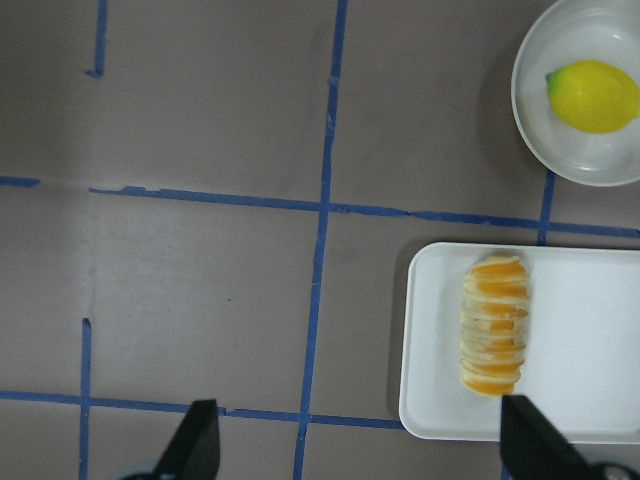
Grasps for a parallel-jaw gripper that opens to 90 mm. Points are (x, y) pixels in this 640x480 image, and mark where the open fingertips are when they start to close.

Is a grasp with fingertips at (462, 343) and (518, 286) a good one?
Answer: No

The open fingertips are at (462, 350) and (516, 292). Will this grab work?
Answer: No

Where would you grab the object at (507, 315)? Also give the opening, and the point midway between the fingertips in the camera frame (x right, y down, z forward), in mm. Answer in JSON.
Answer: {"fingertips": [[450, 319], [528, 323]], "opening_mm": 85, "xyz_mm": [175, 91, 496]}

